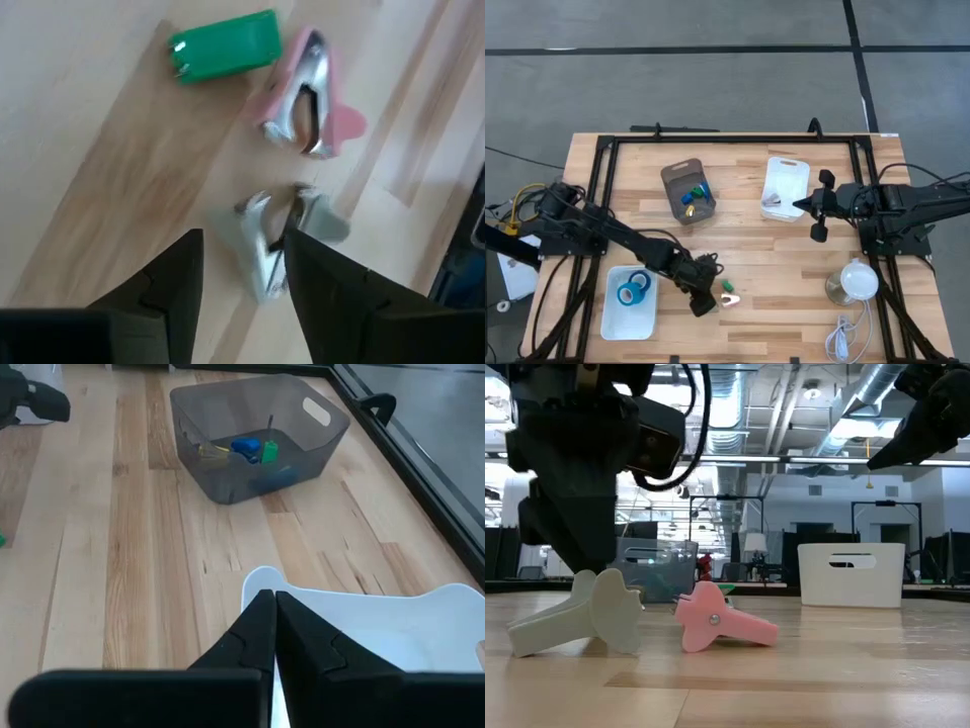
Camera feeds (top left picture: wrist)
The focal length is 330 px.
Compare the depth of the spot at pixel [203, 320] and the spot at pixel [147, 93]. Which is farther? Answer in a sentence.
Seen from the camera, of the spot at pixel [203, 320] and the spot at pixel [147, 93] the further one is the spot at pixel [203, 320].
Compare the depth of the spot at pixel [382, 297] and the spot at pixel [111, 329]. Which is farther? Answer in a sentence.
Seen from the camera, of the spot at pixel [382, 297] and the spot at pixel [111, 329] the further one is the spot at pixel [382, 297].
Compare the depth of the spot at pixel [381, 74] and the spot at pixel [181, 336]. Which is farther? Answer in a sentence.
Seen from the camera, of the spot at pixel [381, 74] and the spot at pixel [181, 336] the further one is the spot at pixel [381, 74].
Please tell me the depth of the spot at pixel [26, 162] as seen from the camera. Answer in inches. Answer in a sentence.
Measured from the camera, the spot at pixel [26, 162] is 4 inches away.
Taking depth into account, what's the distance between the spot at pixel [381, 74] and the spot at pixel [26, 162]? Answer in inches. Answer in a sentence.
From the spot at pixel [381, 74] to the spot at pixel [26, 162] it is 7 inches.
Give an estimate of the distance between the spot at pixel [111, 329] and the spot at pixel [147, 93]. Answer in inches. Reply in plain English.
Straight-line distance, the spot at pixel [111, 329] to the spot at pixel [147, 93]: 4 inches.
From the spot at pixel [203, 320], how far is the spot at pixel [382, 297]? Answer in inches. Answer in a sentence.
Measured in 3D, the distance from the spot at pixel [203, 320] to the spot at pixel [382, 297] is 4 inches.
